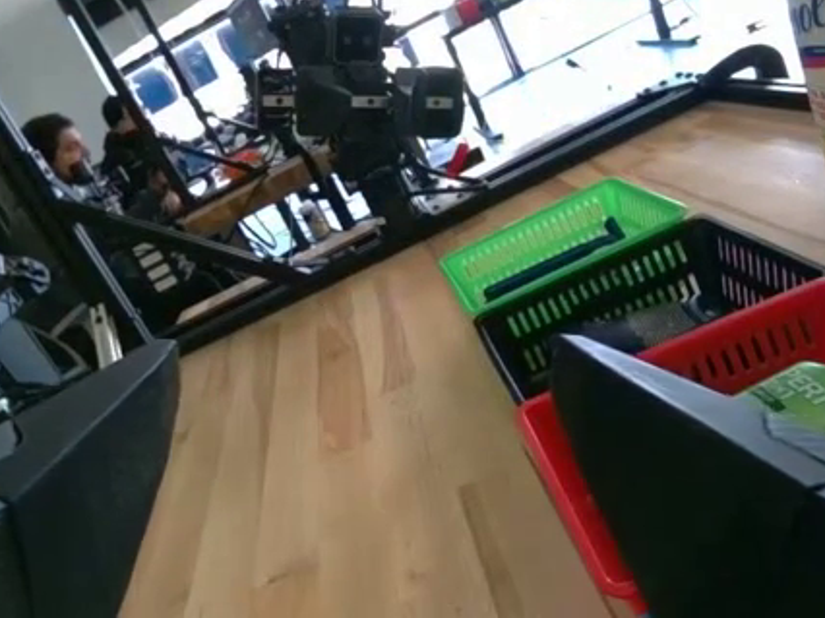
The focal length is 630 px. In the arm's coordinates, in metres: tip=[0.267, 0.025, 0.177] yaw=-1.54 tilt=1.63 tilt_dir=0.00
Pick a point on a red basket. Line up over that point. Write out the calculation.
Red basket: pixel (824, 320)
Going straight down, the gripper lands: below the image
Gap right in the image ≈ 0.158 m
Gap up in the image ≈ 0.158 m
Image right, in the arm's axes = (cos(yaw), sin(yaw)) = (cos(-1.54), sin(-1.54)) = (0.031, -1.000)
Image up, in the arm's axes = (-sin(yaw), cos(yaw)) = (1.000, 0.031)
Move = gap right * image right + gap up * image up = 0.158 * (0.031, -1.000) + 0.158 * (1.000, 0.031) = (0.163, -0.153) m
Goal = tip + move = (0.267, 0.025) + (0.163, -0.153) = (0.430, -0.128) m
Length of the move = sqrt(0.163^2 + (-0.153)^2) = 0.224 m
Lined up to begin with (within 0.02 m)? 0.224 >= 0.02, so no
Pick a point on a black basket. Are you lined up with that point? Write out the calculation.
Black basket: pixel (703, 260)
Going straight down, the gripper lands: below the image
Gap right in the image ≈ 0.167 m
Gap up in the image ≈ 0.270 m
Image right, in the arm's axes = (cos(yaw), sin(yaw)) = (cos(-1.54), sin(-1.54)) = (0.031, -1.000)
Image up, in the arm's axes = (-sin(yaw), cos(yaw)) = (1.000, 0.031)
Move = gap right * image right + gap up * image up = 0.167 * (0.031, -1.000) + 0.270 * (1.000, 0.031) = (0.275, -0.159) m
Goal = tip + move = (0.267, 0.025) + (0.275, -0.159) = (0.542, -0.134) m
Length of the move = sqrt(0.275^2 + (-0.159)^2) = 0.318 m
Lined up (within 0.02 m)? 0.318 >= 0.02, so no
